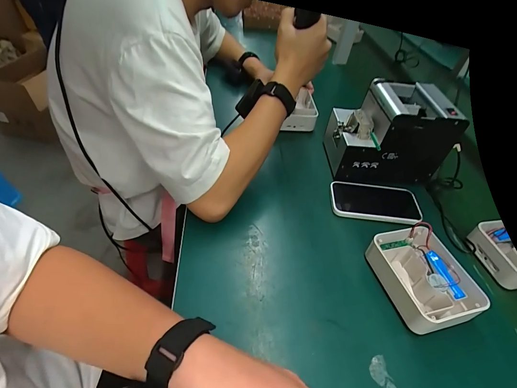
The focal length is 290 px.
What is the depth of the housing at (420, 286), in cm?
39.1
